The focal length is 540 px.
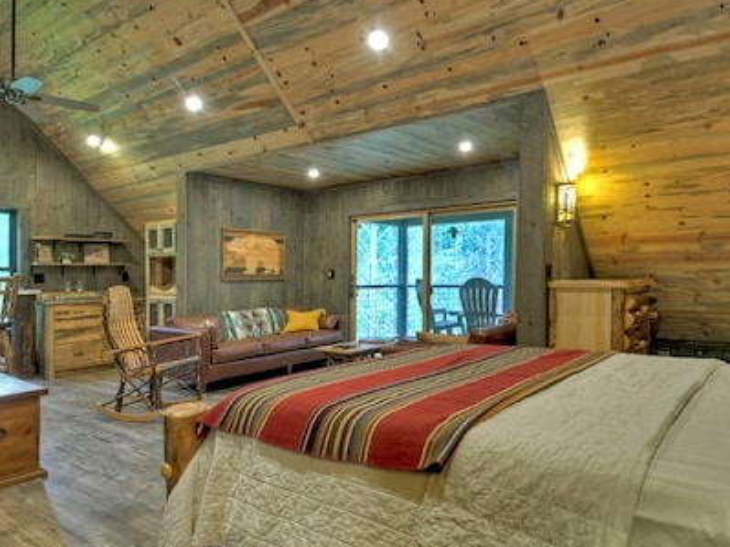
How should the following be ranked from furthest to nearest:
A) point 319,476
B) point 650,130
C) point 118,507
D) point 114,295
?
point 114,295, point 650,130, point 118,507, point 319,476

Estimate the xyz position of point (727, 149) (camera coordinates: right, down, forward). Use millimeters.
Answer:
(2419, -829, 3419)

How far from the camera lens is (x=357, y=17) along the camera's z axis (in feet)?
12.4

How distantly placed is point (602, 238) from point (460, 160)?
1841 mm

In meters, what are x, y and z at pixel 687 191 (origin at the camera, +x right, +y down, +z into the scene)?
(2.37, -0.60, 3.79)

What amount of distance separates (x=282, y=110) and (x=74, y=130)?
3317mm

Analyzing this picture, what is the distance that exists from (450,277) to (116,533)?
182 inches

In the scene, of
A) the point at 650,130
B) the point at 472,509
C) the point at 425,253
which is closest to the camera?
the point at 472,509

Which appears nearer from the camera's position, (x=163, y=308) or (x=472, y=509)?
(x=472, y=509)

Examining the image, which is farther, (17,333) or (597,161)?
(17,333)

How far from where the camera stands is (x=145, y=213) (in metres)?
7.59

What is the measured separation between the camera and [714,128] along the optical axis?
3353mm

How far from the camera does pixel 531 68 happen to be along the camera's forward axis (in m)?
3.53

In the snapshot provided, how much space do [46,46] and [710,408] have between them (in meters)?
6.47

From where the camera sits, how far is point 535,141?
370 centimetres

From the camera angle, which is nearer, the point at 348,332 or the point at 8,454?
the point at 8,454

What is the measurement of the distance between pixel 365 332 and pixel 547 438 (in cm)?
599

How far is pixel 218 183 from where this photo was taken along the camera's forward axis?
6.60 metres

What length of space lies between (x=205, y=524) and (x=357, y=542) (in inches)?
21.7

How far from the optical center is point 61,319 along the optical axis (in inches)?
263

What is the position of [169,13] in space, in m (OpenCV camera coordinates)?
(-1.55, -2.08, 4.54)

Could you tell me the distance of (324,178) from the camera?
22.2 ft

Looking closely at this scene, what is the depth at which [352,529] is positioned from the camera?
1.39 m
